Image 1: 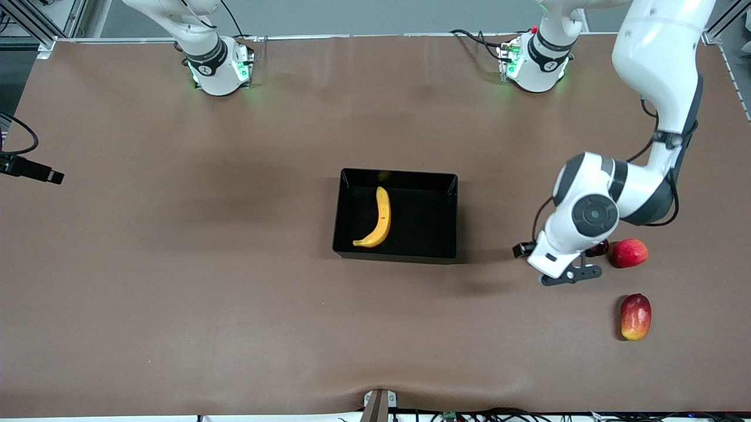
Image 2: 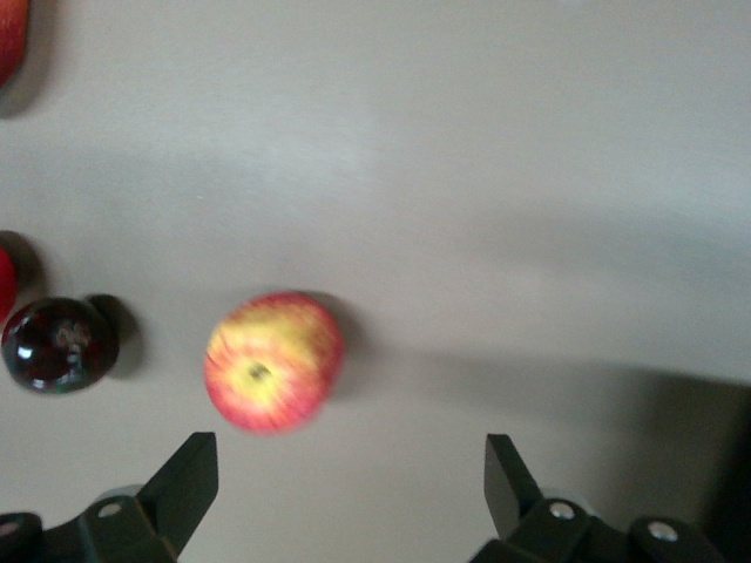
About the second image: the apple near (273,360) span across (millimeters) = 78
